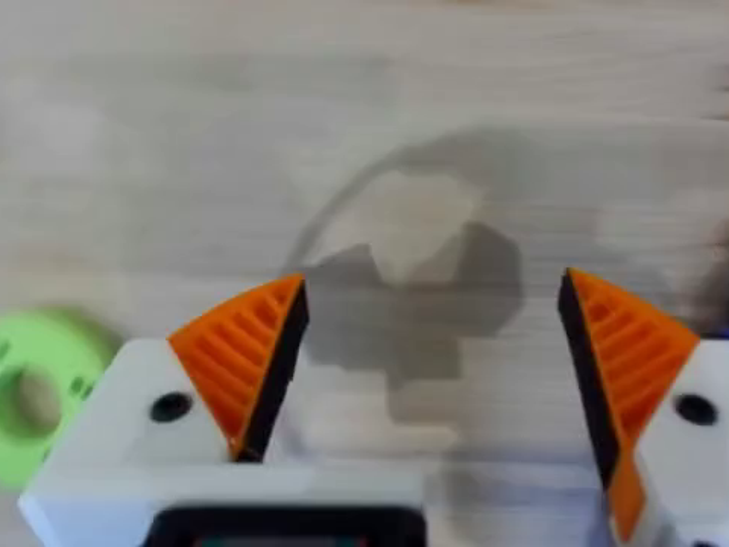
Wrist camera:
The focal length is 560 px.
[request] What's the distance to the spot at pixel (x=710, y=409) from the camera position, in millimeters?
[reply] 138
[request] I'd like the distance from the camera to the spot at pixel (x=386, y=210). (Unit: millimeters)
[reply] 283
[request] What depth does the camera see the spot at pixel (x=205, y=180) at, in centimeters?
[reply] 29.1
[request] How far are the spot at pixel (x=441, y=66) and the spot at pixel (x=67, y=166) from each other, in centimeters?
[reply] 19.7
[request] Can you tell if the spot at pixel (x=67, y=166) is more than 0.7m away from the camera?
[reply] no
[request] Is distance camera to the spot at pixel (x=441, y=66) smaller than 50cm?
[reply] yes
